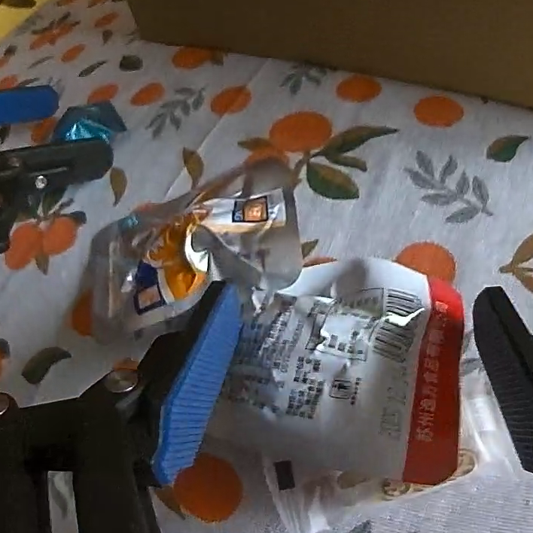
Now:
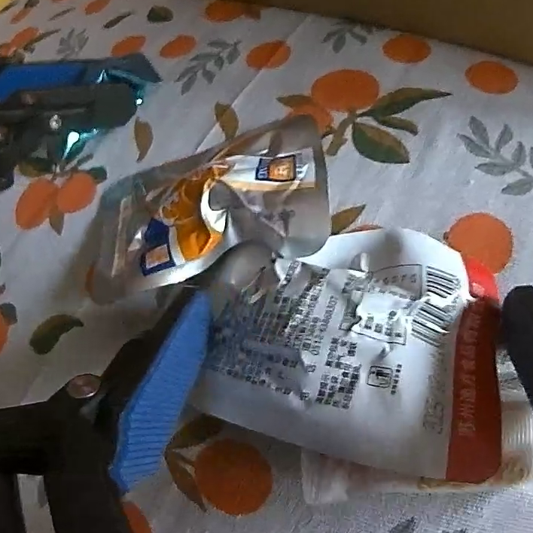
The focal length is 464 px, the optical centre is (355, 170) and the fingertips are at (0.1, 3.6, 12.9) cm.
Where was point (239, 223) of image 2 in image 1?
[220, 262]
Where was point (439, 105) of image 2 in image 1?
[387, 141]
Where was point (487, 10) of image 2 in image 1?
[431, 48]
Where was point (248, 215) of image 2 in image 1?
[228, 255]
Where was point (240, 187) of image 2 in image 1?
[219, 229]
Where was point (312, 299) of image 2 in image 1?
[282, 324]
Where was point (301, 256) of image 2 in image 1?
[278, 288]
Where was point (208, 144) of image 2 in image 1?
[178, 188]
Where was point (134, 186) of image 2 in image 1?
[120, 232]
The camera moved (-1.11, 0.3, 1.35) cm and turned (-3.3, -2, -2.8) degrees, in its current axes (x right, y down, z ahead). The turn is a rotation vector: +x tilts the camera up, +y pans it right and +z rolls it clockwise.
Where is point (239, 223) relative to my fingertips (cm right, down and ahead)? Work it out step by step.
In image 1: (220, 262)
Lens distortion: too large to triangulate
Depth ≈ 12.0 cm
Right of the camera = (x − centre x) × depth ÷ focal length = (239 − 355) × 12.0 ÷ 464 = -3.0 cm
Down from the camera = (y − centre y) × depth ÷ focal length = (223 − 170) × 12.0 ÷ 464 = 1.4 cm
Offset = (right, down, depth) − fingertips = (-3.0, 1.4, 12.0) − (0.1, 3.6, 12.9) = (-3.1, -2.2, -0.9) cm
Would closing now pinch that exact spot? no
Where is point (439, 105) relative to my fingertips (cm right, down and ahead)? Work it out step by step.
In image 1: (387, 141)
Lens distortion: small
Corrected for the turn = (387, 141) rotated by (3.3, 2, 2.8) degrees = (406, 116)
Shift in x = 406 − 439 = -33 px
Pixels from centre = 406 − 355 = 51 px
Depth = (focal length × move right − pixels from centre × move ahead) ÷ shift = (464 × (-1.11) − 51 × 1.35) ÷ (-33) = (-515.04 − 68.85) ÷ (-33) = -583.89 ÷ (-33) = 17.7 cm
Right of the camera = (x − centre x) × depth ÷ focal length = (439 − 355) × 17.7 ÷ 464 = 3.2 cm
Down from the camera = (y − centre y) × depth ÷ focal length = (105 − 170) × 17.7 ÷ 464 = -2.5 cm
Offset = (right, down, depth) − fingertips = (3.2, -2.5, 17.7) − (0.1, 3.6, 12.9) = (3.1, -6.1, 4.8) cm
Would closing now pinch that exact spot? no
